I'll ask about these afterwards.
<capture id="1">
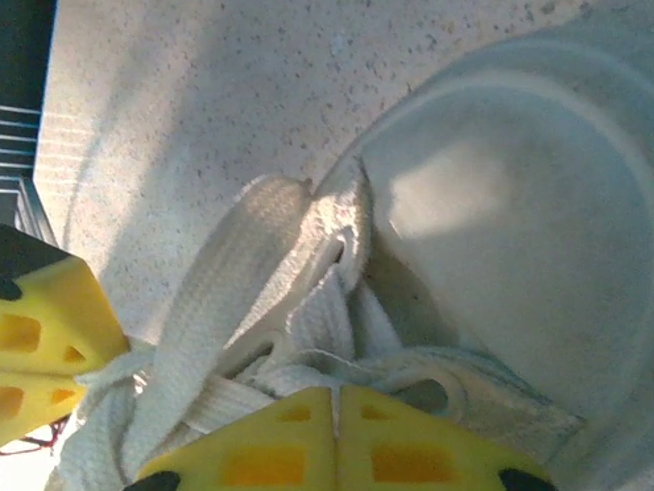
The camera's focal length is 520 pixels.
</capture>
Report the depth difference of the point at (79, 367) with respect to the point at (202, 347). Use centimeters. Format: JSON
{"answer_cm": 2.5}
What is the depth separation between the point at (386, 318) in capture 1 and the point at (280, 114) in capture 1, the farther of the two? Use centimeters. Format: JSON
{"answer_cm": 11.2}
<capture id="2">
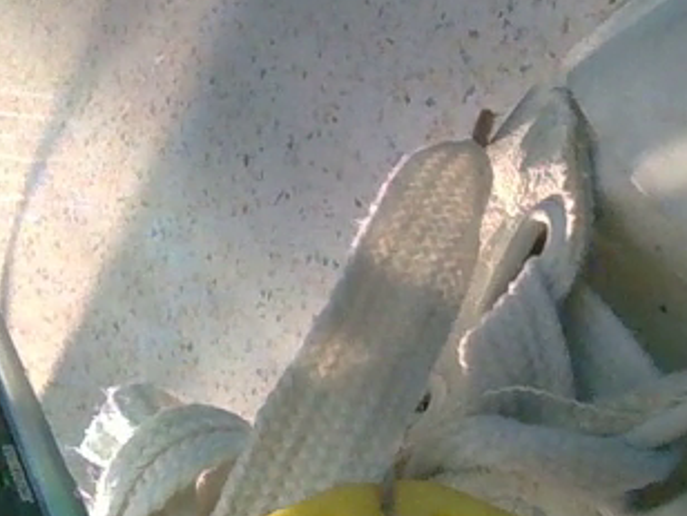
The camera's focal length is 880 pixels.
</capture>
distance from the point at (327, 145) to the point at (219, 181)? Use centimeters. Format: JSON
{"answer_cm": 6.5}
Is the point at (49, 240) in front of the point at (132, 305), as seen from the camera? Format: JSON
{"answer": false}
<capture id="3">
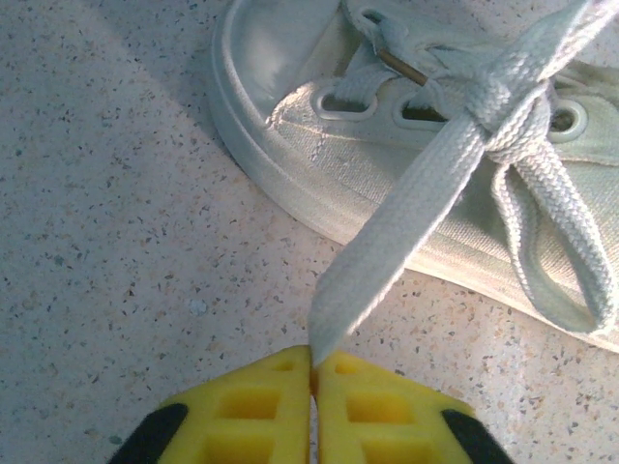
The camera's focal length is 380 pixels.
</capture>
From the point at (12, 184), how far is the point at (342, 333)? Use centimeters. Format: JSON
{"answer_cm": 19.5}
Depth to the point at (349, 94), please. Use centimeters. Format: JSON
{"answer_cm": 13.6}
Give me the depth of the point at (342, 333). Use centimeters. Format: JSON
{"answer_cm": 8.0}
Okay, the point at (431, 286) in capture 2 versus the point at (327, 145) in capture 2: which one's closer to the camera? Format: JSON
{"answer": "point at (431, 286) in capture 2"}
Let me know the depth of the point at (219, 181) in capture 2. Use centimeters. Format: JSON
{"answer_cm": 30.4}
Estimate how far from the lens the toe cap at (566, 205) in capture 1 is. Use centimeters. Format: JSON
{"answer_cm": 7.6}
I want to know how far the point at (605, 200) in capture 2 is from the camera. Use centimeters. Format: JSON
{"answer_cm": 11.4}
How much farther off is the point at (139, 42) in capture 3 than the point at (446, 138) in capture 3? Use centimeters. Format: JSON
{"answer_cm": 11.2}
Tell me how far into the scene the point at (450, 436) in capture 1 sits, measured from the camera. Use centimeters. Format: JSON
{"answer_cm": 7.3}
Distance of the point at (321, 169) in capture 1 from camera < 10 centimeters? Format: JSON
{"answer": false}
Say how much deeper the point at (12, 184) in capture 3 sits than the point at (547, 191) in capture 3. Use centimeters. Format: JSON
{"answer_cm": 8.6}
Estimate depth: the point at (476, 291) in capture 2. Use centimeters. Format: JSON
{"answer_cm": 13.3}
